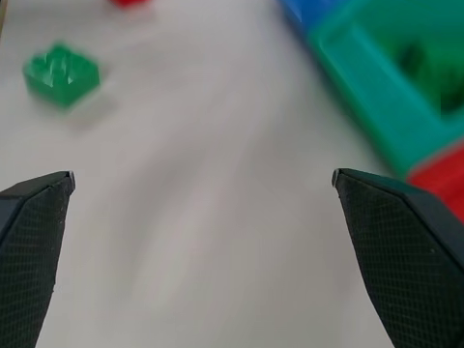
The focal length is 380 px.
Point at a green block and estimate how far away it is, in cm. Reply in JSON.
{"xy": [61, 74], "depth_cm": 21.9}
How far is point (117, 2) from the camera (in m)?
0.32
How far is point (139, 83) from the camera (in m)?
0.26
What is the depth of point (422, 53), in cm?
23.7
